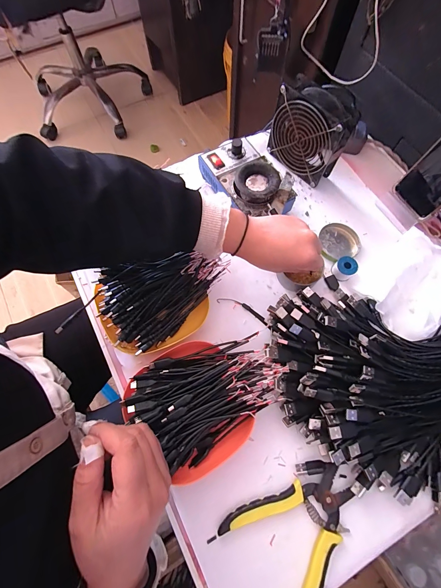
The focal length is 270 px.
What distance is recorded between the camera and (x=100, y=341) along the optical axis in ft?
1.206

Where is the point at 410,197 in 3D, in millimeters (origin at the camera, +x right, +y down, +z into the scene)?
(307, -156, 439)

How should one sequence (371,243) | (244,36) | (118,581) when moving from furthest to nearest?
(244,36)
(371,243)
(118,581)

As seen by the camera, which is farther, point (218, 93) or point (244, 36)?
point (218, 93)

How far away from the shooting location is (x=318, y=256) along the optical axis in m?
0.317

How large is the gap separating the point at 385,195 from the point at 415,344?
0.256 metres

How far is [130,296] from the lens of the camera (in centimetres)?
34.5

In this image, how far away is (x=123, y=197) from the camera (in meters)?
0.252

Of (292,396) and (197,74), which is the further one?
(197,74)

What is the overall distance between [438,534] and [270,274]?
0.674 meters

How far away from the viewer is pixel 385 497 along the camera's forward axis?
30.7cm

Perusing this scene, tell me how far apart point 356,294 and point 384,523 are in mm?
274

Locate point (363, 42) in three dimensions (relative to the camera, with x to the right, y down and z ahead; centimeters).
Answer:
(24.5, -43.1, 46.5)

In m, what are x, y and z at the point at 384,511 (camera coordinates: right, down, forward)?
(0.186, 0.246, 0.306)

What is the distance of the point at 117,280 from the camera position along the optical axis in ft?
1.145

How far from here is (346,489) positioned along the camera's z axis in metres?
0.312

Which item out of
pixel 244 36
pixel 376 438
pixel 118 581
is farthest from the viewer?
pixel 244 36

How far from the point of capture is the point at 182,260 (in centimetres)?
36.2

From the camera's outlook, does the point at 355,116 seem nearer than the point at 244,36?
Yes

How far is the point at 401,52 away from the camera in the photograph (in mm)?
420

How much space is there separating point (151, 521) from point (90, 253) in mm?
230

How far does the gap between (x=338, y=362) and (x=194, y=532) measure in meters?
0.252

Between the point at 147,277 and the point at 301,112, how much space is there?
12.97 inches
